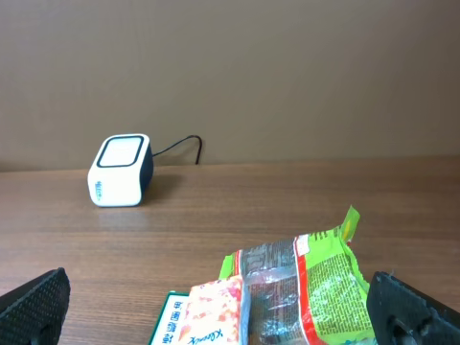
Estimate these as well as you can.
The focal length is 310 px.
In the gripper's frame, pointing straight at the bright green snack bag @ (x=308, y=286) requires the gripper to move down.
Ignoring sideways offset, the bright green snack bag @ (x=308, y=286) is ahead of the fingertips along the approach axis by 12.3 cm.
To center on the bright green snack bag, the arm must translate right.
